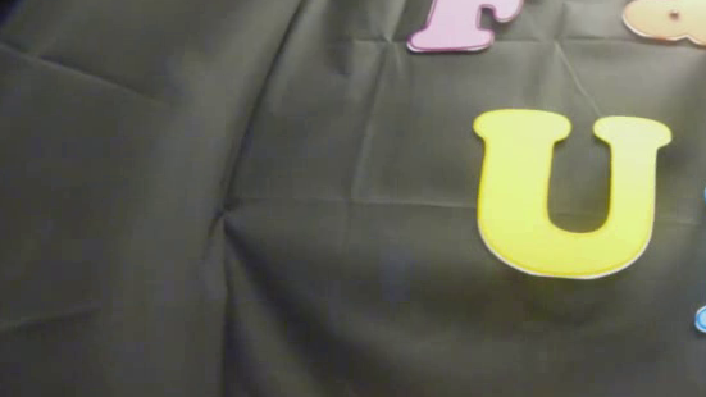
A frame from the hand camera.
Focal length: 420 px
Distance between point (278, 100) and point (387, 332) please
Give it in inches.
The distance is about 24.0 inches.
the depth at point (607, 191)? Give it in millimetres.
Looks like 603 millimetres.
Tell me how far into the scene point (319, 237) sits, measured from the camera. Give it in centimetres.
I'd say 80.0 centimetres.
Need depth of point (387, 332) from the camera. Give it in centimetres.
72.0 centimetres from the camera.
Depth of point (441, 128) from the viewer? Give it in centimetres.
Approximately 76.0 centimetres.
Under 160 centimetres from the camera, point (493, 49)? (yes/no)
Yes.
